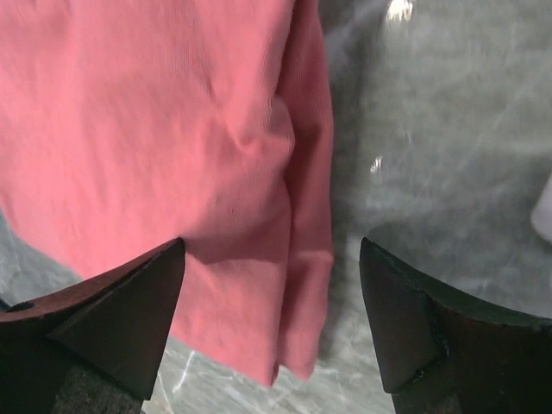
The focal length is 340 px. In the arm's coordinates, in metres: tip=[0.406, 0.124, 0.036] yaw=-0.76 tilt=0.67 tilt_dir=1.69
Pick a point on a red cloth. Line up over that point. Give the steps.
Red cloth: at (98, 161)
Going straight down, the gripper lands at: (270, 247)
Gap right in the image ~ -0.115 m
Gap up in the image ~ 0.021 m
Image right, in the arm's axes = (cos(yaw), sin(yaw)) = (cos(-0.76), sin(-0.76)) = (0.725, -0.689)
Image up, in the arm's axes = (-sin(yaw), cos(yaw)) = (0.689, 0.725)
Move = gap right * image right + gap up * image up = -0.115 * (0.725, -0.689) + 0.021 * (0.689, 0.725) = (-0.069, 0.094) m
New position = tip + move = (0.406, 0.124) + (-0.069, 0.094) = (0.337, 0.218) m
Distance to move = sqrt((-0.069)**2 + 0.094**2) = 0.117 m
Already lined up (within 0.02 m)? 0.117 >= 0.02, so no
